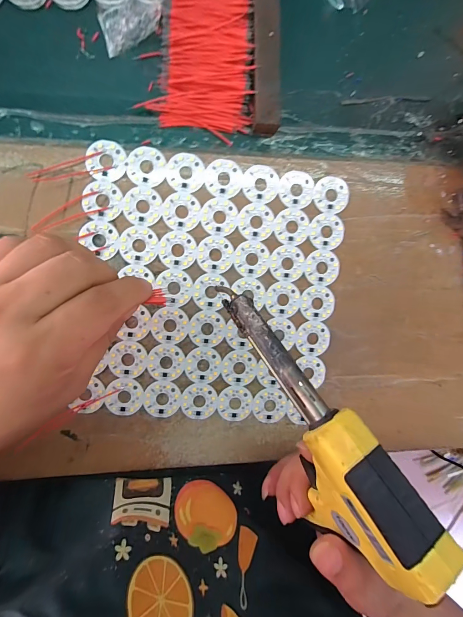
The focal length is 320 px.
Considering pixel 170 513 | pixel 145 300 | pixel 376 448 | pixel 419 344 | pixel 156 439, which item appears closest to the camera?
pixel 376 448

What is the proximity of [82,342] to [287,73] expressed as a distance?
0.264 m

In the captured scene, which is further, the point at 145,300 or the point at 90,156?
the point at 90,156

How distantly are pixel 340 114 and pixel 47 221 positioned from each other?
10.09 inches

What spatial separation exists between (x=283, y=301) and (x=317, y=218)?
75 mm

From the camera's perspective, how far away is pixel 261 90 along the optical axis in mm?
241

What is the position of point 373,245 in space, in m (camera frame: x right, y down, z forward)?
(0.123, -0.056, 0.281)

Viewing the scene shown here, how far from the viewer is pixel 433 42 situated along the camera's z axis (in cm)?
27.9

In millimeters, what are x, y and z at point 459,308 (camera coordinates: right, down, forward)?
(211, -1, 306)

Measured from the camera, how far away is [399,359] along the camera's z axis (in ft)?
0.976

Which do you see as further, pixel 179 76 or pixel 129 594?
pixel 179 76

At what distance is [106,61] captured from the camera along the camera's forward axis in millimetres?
234

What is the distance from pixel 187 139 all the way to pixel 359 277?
186mm

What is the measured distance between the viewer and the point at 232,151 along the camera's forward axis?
25.5cm

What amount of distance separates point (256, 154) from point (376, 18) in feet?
0.518

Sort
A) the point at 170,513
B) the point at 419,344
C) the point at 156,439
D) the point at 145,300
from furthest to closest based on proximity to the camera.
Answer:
1. the point at 419,344
2. the point at 156,439
3. the point at 170,513
4. the point at 145,300

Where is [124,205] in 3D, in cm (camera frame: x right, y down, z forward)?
(-8.5, -8.1, 24.1)

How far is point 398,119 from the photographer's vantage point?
27.8 cm

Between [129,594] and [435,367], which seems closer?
[129,594]

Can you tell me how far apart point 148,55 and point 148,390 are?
10.45 inches

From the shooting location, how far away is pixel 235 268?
10.28 inches

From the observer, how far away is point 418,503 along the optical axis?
0.513 ft

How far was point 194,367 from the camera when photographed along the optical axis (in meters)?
0.263
